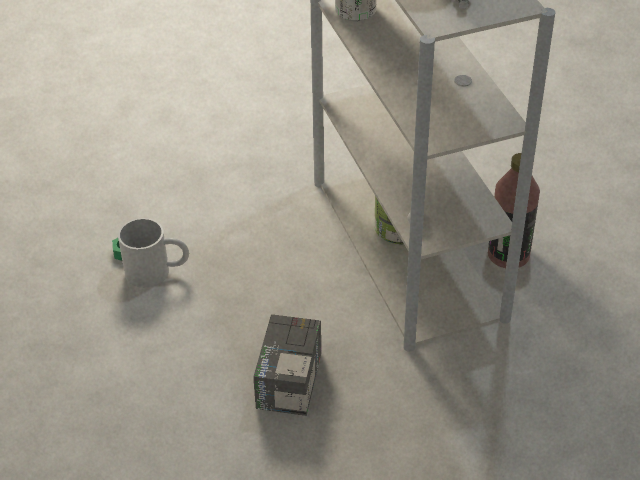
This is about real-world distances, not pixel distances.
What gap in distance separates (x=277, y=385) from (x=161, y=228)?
0.347 metres

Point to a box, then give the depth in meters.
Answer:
(288,365), 1.678 meters

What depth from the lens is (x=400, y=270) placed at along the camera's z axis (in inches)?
74.78

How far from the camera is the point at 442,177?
1.782 m

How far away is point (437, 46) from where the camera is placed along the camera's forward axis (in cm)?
170.9

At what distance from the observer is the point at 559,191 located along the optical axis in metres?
2.037

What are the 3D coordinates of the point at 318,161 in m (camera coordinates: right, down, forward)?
(-0.003, -0.131, 2.012)

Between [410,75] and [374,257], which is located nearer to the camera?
[410,75]

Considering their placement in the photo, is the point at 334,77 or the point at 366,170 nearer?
the point at 366,170

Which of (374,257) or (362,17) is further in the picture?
(374,257)

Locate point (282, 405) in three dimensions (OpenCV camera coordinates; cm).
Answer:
(-5.3, 23.3, 169.7)

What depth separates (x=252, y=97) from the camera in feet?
7.332

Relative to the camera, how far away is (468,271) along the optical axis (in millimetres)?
1896

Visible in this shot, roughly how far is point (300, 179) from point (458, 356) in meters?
0.465

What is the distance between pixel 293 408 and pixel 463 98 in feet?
1.616

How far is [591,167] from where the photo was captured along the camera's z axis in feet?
6.825

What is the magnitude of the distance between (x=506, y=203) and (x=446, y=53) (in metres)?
0.262

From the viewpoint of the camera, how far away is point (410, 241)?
5.358 ft
